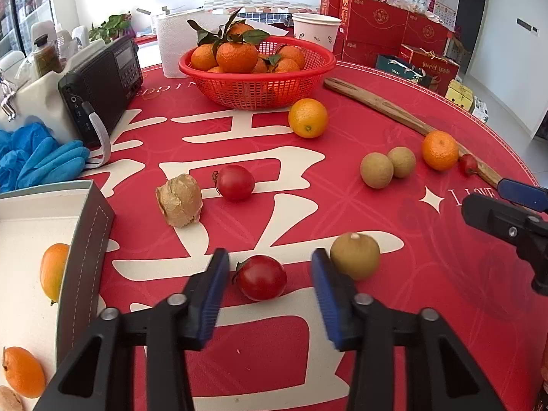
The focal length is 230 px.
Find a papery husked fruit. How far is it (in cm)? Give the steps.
Pixel: (179, 199)
Endpoints: (171, 178), (190, 223)
Span in pixels = √((190 − 171)² + (223 − 178)²) = 49 px
True span ≈ 2.9 cm
Depth = focal length × true span ÷ span in pixels = 230 × 2.9 ÷ 49 = 13.6 cm
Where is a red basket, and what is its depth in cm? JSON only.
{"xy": [256, 89], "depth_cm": 18.5}
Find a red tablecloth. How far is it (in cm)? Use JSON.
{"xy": [422, 282], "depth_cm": 11.5}
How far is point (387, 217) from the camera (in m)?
0.145
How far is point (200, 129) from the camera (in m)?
0.204
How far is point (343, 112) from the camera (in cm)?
22.8
